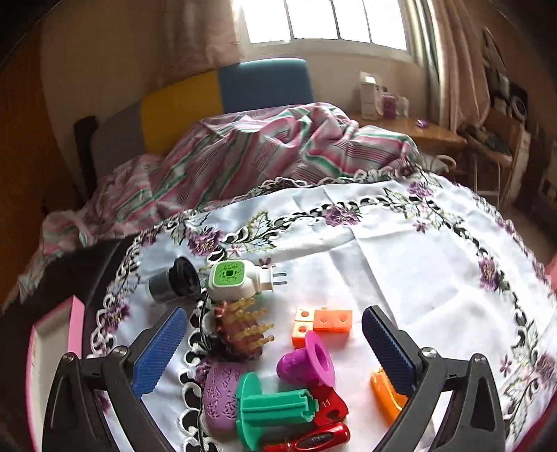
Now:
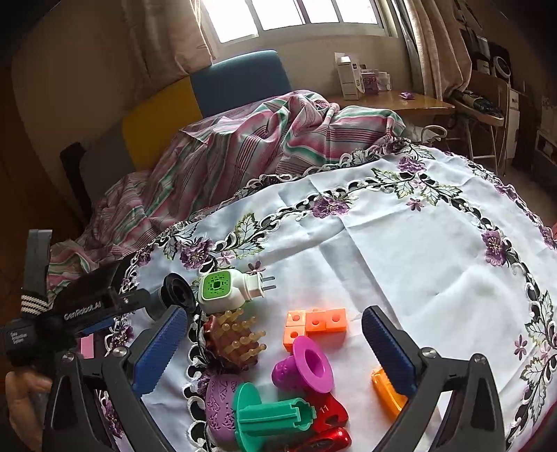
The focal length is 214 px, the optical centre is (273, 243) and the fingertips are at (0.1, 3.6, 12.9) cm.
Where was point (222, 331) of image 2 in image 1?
[235, 317]
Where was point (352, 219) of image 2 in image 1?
[362, 232]
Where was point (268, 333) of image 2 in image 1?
[275, 326]
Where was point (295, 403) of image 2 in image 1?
[303, 393]
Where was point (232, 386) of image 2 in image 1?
[235, 374]
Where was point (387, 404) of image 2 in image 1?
[385, 405]
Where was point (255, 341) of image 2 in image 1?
[261, 333]
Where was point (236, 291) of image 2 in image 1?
[249, 282]
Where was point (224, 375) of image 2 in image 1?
[227, 363]
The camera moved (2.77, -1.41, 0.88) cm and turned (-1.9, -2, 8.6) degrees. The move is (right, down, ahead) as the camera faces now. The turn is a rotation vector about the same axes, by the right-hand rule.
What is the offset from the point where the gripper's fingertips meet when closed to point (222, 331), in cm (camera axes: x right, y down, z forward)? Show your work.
Match in image 1: (235, 317)
Lens distortion: too large to triangulate
Depth ~ 17.9 cm
Right of the camera ~ -4.6 cm
Down from the camera ~ 8.1 cm
From the fingertips = (right, down, depth) - fingertips = (-4.6, 8.1, 17.9) - (0.1, 3.6, 12.9) = (-4.7, 4.5, 5.0) cm
Would the fingertips close on that exact spot? no
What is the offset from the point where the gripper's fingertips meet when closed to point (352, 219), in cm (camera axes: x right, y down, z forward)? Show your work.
Match in image 1: (362, 232)
Lens distortion: too large to triangulate
Depth ~ 29.3 cm
Right of the camera ~ 11.4 cm
Down from the camera ~ -3.3 cm
From the fingertips = (right, down, depth) - fingertips = (11.4, -3.3, 29.3) - (0.1, 3.6, 12.9) = (11.3, -6.9, 16.4) cm
Would the fingertips close on that exact spot? no
